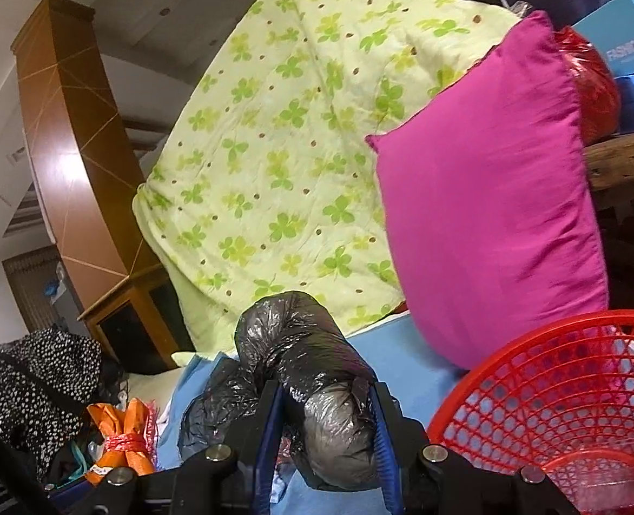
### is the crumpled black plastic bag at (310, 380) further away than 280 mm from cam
Nope.

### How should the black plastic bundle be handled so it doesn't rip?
Hold it gently around its thicker middle and avoid pulling on the thin plastic.

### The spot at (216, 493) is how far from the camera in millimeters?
59 mm.

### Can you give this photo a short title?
Gripper at Work in a Cluttered Room

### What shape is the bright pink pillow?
It is roughly rectangular with pointed corners.

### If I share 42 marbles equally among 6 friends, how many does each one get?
Each friend gets 7 marbles.

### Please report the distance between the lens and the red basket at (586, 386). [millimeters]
196 mm.

